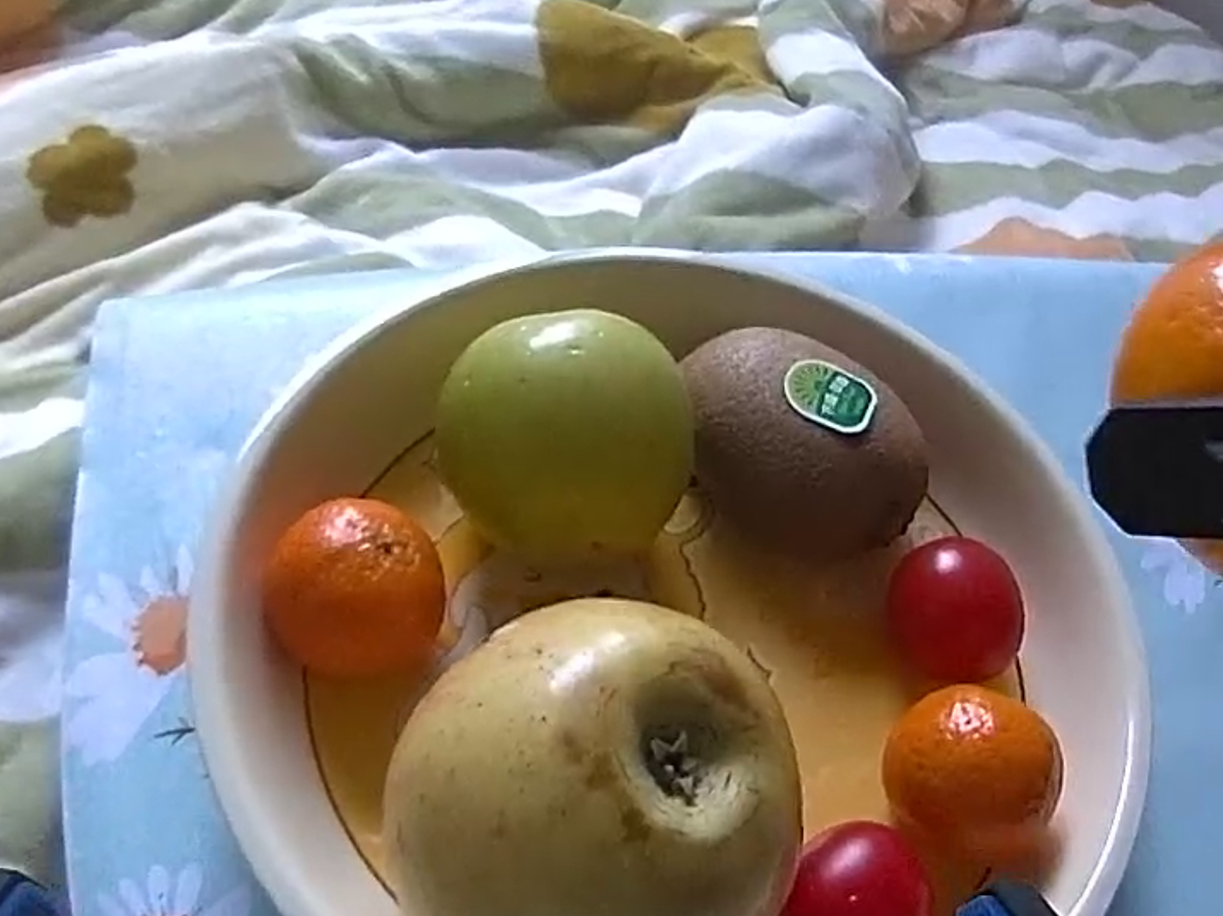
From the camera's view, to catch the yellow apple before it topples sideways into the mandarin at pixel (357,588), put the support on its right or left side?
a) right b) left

b

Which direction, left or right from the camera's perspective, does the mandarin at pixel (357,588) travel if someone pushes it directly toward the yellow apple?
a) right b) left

a

